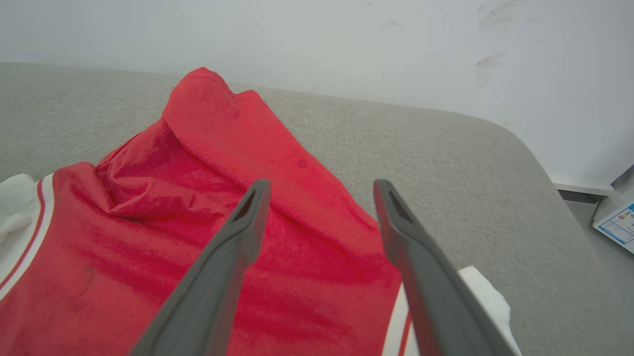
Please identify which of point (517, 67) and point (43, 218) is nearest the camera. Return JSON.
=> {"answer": "point (43, 218)"}
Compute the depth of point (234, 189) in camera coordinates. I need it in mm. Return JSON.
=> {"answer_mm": 253}
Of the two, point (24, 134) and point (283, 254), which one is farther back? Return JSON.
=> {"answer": "point (24, 134)"}
